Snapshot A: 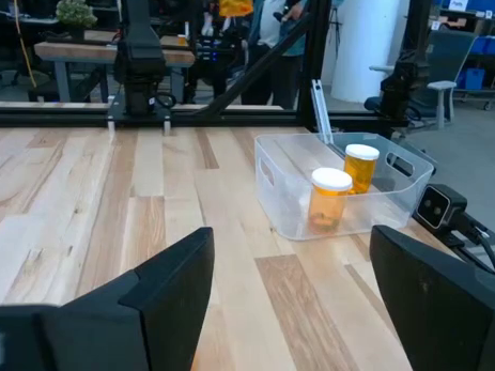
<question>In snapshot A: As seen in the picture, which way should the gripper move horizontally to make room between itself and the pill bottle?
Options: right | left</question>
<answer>left</answer>
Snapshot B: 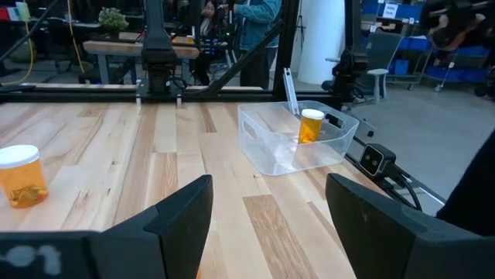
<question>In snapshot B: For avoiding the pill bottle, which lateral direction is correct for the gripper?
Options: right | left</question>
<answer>right</answer>
